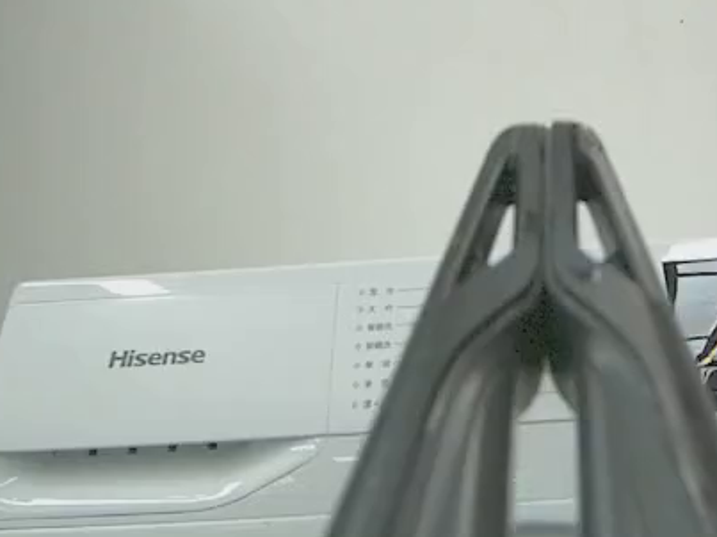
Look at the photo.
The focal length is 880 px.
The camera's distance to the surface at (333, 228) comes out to 105.5 cm.
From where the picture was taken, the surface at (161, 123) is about 113.4 cm away.
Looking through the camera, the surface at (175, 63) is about 113.8 cm away.
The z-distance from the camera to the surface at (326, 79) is 108.1 cm.
